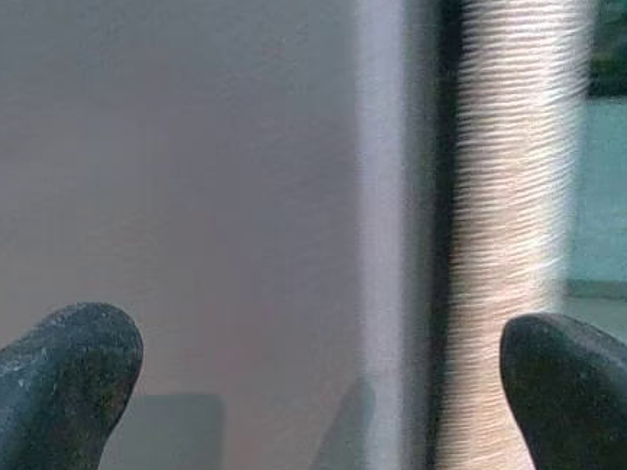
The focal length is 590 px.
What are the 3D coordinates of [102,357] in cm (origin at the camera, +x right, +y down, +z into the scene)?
(-3.1, 1.8, 8.4)

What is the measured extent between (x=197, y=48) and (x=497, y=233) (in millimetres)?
86

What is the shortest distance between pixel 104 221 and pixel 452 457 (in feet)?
0.410

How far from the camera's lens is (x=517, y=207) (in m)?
0.147

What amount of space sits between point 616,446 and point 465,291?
84mm

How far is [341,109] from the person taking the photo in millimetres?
145

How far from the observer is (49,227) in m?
0.171

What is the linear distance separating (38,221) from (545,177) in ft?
0.459

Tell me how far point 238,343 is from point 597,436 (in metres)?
0.115

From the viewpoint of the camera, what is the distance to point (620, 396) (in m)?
0.072

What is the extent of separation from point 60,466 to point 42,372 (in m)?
0.012

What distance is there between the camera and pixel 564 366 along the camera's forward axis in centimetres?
8.4

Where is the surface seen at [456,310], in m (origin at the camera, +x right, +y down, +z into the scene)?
(0.038, 0.020, 0.157)

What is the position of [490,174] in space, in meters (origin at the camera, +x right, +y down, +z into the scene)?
(0.041, -0.014, 0.143)

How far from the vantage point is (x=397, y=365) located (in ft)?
0.544

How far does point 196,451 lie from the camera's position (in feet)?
0.631

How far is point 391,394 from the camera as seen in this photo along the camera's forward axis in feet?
0.556

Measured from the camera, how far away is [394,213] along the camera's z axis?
0.496 ft
